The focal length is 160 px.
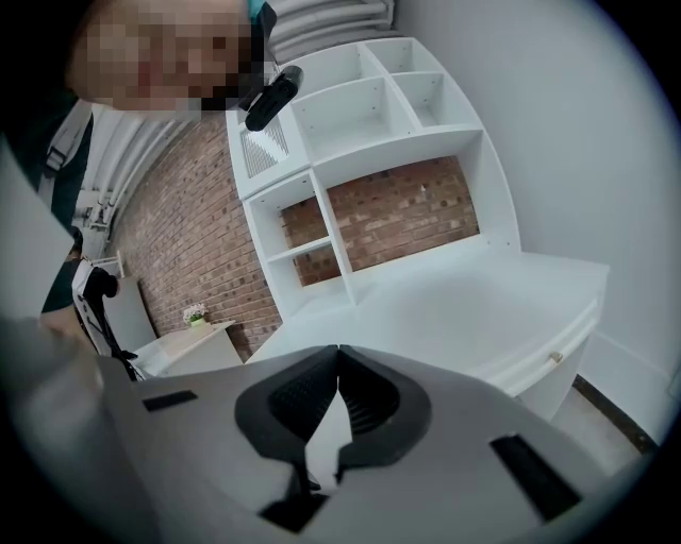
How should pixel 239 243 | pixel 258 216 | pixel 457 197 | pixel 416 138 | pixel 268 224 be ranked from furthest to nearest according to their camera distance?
pixel 239 243, pixel 457 197, pixel 268 224, pixel 258 216, pixel 416 138

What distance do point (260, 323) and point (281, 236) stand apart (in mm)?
613

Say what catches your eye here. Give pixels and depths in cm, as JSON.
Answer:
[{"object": "brick wall", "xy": [190, 244], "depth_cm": 94.5}]

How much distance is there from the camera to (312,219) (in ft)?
2.688

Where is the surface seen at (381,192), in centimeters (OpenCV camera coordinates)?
(20.4, -38.6, 75.9)

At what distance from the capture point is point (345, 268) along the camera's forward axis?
54.4 cm

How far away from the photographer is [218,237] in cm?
90.3

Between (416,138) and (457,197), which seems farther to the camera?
(457,197)

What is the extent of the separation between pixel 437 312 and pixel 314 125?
90.4cm

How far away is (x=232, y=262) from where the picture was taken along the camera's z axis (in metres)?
0.917

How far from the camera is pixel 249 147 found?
484 mm

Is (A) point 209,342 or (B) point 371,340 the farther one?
(A) point 209,342

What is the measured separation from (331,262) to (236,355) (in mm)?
902

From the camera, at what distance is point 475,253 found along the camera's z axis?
0.615 meters

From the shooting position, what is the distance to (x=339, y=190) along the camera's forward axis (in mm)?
780

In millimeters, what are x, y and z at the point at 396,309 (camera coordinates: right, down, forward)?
(155, 115, 431)

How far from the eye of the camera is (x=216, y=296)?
38.46 inches

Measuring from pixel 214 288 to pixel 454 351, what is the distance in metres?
1.321
